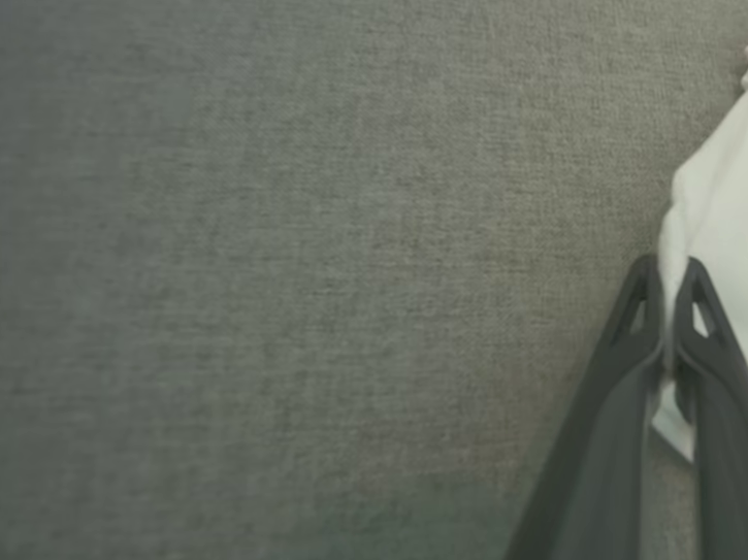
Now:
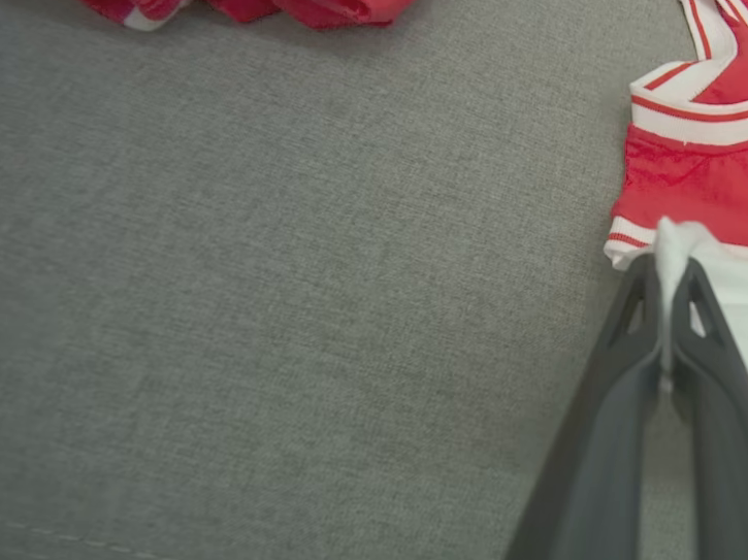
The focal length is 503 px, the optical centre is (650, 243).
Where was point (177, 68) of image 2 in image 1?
out of view
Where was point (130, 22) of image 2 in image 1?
out of view
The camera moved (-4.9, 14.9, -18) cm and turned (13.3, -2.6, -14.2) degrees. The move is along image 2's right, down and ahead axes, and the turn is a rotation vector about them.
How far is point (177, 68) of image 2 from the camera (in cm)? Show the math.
Same point in image 1: out of view, so can't triangulate
Depth ≈ 17.6 cm
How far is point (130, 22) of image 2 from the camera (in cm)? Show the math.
Same point in image 1: out of view, so can't triangulate
Depth ≈ 17.2 cm
